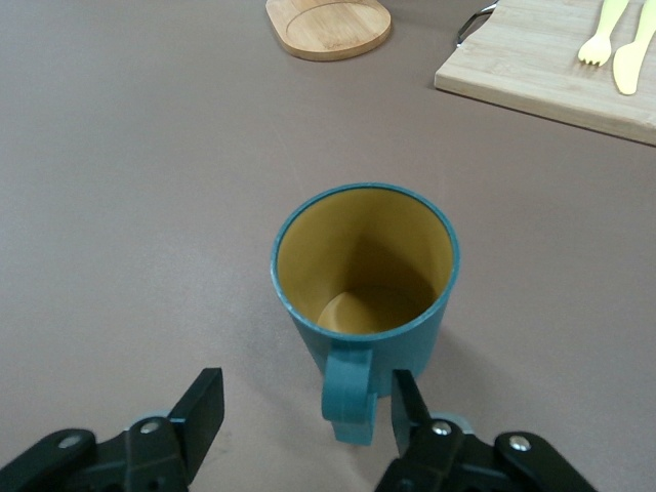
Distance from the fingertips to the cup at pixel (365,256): 103 mm.
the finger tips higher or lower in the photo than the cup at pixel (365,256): Lower.
